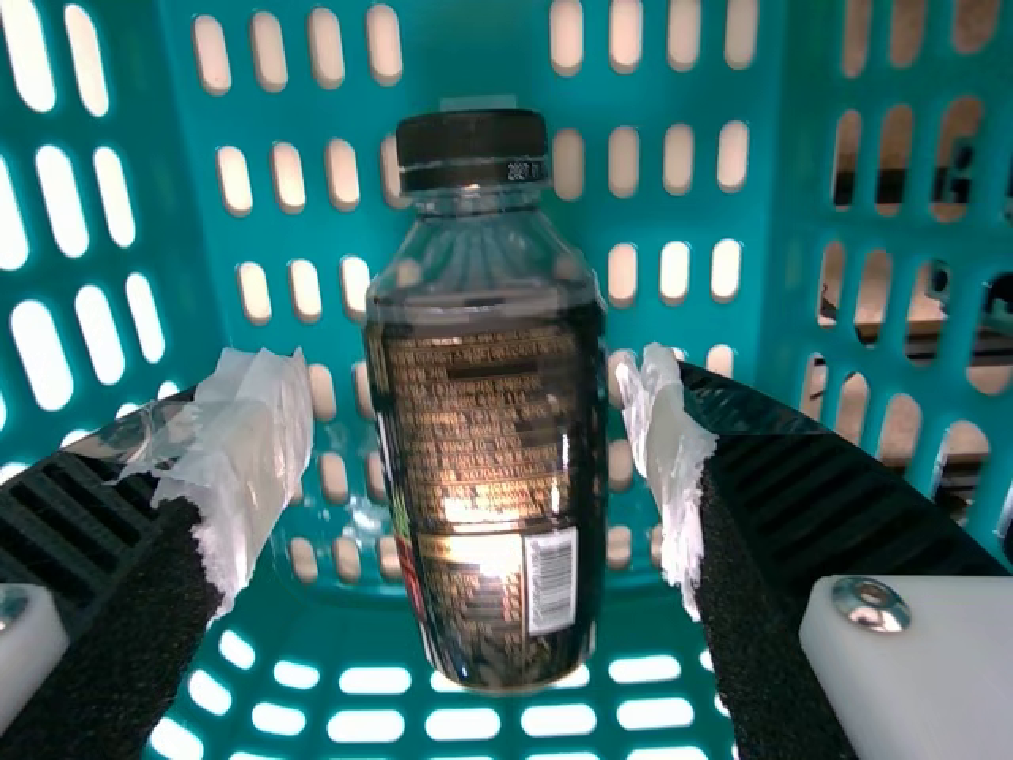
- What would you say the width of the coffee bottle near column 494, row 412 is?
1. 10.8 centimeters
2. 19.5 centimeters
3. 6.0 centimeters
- 3
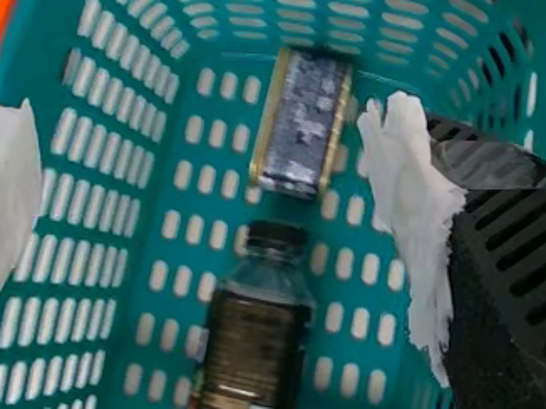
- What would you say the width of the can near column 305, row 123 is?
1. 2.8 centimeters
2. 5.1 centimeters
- 2
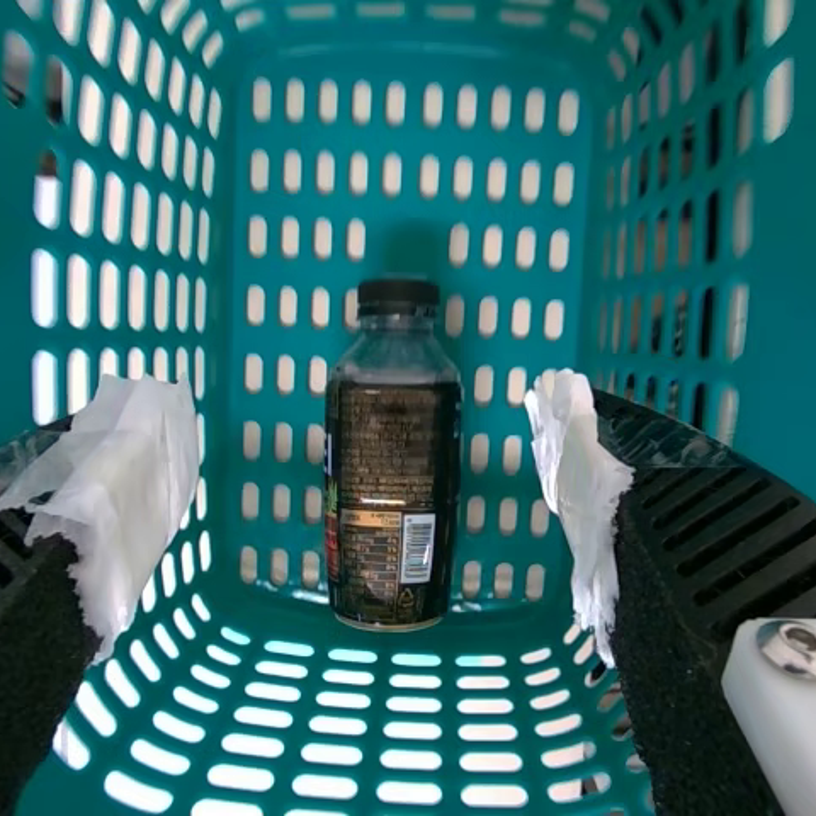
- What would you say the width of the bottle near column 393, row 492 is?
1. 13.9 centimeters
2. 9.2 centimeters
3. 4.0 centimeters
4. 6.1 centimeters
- 4
